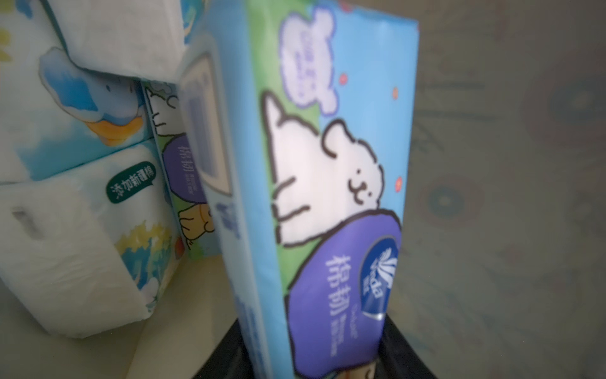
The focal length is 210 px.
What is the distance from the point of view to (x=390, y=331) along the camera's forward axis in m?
0.073

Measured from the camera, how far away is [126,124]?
18.3 cm

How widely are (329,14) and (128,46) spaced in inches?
6.52

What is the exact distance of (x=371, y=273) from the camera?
0.210ft

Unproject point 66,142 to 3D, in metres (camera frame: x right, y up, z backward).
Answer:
(-0.156, 0.027, -0.137)

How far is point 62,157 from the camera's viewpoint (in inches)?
5.29

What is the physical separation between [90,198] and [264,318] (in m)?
0.163

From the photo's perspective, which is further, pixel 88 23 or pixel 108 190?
pixel 108 190

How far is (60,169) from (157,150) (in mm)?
90

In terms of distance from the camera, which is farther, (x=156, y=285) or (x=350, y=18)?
(x=156, y=285)

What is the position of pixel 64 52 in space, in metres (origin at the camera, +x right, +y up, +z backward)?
(-0.156, 0.080, -0.136)

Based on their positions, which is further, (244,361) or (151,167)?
(151,167)

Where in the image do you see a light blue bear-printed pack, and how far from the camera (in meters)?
[327, 183], 0.054 meters

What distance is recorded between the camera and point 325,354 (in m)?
0.063

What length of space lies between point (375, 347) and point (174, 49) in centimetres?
19.6

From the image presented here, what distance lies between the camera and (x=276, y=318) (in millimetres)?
56

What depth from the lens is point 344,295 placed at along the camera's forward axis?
61mm

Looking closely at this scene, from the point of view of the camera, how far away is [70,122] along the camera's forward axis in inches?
5.45
